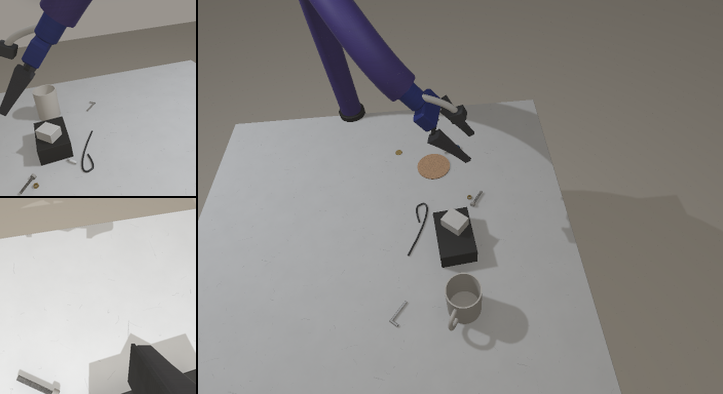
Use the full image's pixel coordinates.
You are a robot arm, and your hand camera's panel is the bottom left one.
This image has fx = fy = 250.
[request] checking depth order, point (x=92, y=372) or point (x=58, y=248) nearer the camera?
[reply] point (x=92, y=372)
[request] Range to the bolt seen at (x=40, y=388)?
[reply] approx. 30.8 cm
[request] Let me know the depth of point (x=86, y=299).
[reply] approx. 38.3 cm
[request] distance point (x=58, y=248) and the bolt seen at (x=40, y=388)
[reply] approx. 22.5 cm
[request] Give the depth of point (x=148, y=211) relative to the camera.
[reply] approx. 172.7 cm
